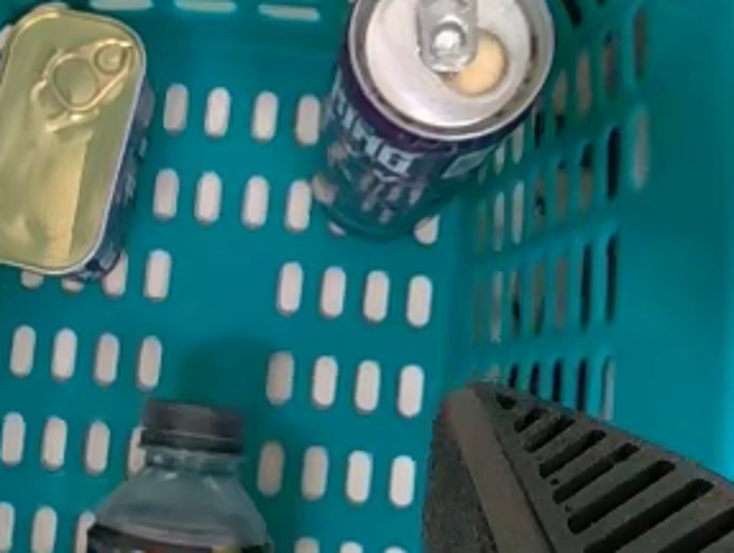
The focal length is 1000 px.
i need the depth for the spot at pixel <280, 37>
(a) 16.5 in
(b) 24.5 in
(a)
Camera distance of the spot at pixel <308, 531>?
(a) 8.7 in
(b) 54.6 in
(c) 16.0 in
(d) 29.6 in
(c)
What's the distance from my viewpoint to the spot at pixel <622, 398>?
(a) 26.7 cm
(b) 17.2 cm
(a)
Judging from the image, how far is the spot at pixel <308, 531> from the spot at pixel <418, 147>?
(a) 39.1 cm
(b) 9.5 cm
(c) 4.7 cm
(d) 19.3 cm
(d)
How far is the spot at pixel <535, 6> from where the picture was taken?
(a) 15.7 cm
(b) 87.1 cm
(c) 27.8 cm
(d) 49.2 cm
(c)
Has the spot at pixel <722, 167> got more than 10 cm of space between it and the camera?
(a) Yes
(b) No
(a)
